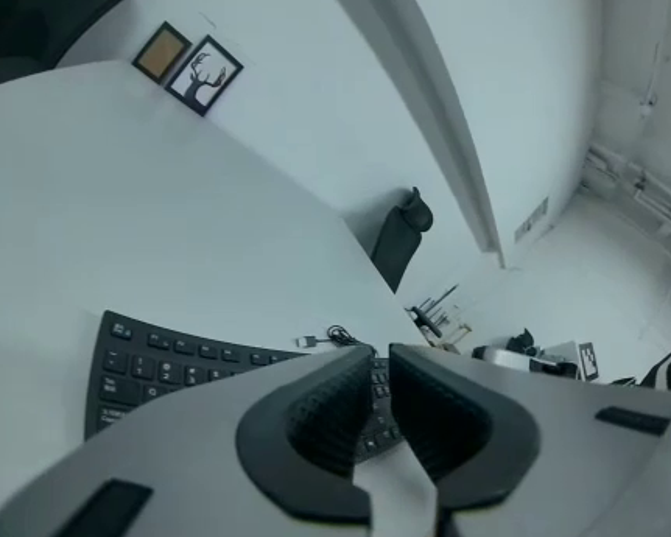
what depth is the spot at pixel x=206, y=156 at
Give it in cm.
~46.1 cm.
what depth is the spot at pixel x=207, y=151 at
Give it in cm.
~48.2 cm.
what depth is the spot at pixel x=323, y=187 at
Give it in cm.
~95.7 cm.
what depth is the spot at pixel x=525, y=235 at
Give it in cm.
~196.1 cm.
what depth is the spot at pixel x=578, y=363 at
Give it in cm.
~17.9 cm.
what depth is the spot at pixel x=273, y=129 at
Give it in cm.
~72.3 cm.
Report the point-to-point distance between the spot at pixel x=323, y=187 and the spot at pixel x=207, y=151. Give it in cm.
~54.0 cm.
